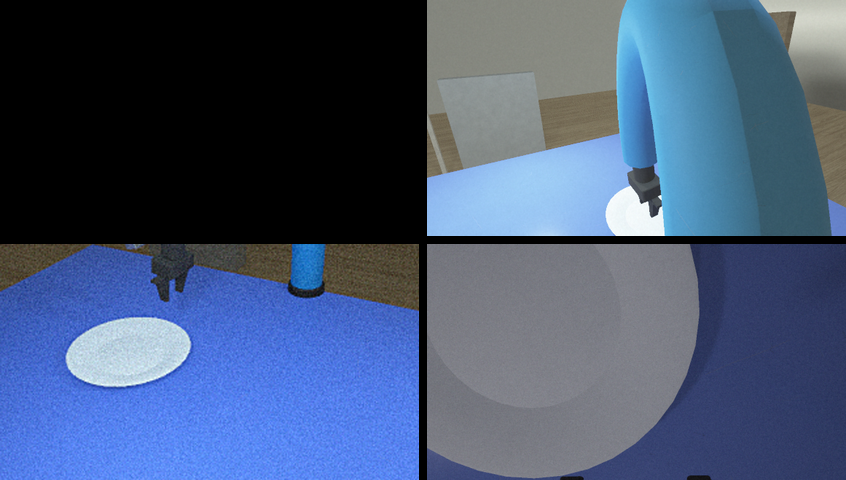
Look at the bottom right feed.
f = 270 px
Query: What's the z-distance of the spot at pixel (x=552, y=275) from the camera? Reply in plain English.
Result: The spot at pixel (x=552, y=275) sits 186mm from the camera.
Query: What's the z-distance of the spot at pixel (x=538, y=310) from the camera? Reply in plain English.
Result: The spot at pixel (x=538, y=310) sits 192mm from the camera.
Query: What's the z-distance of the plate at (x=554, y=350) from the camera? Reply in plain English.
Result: The plate at (x=554, y=350) sits 200mm from the camera.
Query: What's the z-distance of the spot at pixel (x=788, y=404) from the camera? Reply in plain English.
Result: The spot at pixel (x=788, y=404) sits 213mm from the camera.
